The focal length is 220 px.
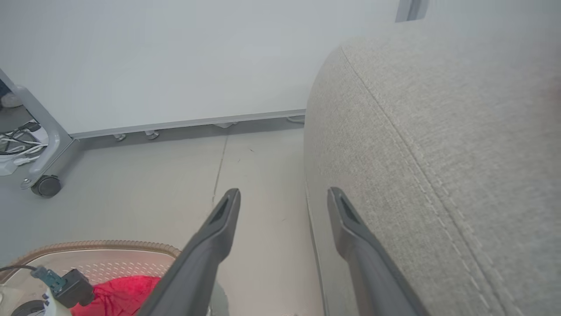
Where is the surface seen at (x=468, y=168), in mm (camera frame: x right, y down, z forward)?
(91, -4, 101)

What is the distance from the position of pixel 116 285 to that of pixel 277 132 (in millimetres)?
559

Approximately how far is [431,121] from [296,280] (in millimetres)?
362

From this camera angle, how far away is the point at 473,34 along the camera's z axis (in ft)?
0.578

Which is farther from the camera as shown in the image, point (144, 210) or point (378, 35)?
point (144, 210)

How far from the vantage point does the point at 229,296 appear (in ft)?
1.273

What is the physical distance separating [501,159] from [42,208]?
2.913ft

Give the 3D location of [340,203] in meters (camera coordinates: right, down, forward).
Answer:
(0.026, 0.012, 0.094)

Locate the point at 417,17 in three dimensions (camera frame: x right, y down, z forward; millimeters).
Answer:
(320, -373, 487)

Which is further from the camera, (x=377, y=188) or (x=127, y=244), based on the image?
(x=127, y=244)

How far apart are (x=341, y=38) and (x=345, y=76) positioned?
381 millimetres

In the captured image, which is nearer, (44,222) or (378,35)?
(378,35)

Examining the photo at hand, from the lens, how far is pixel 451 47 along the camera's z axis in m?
0.168

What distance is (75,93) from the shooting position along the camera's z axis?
551 mm

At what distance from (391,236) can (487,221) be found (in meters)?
0.043

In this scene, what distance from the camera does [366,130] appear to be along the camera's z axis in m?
0.161

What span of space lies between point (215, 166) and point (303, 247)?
0.342 metres

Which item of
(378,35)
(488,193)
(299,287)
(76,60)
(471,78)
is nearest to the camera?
(488,193)

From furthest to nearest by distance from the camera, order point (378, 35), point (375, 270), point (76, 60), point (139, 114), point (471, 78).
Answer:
point (139, 114) → point (76, 60) → point (378, 35) → point (471, 78) → point (375, 270)

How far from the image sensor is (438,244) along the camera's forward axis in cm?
9.6

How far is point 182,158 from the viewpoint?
65.6 centimetres

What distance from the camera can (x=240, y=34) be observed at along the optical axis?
0.489 meters

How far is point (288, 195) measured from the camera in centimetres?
53.6
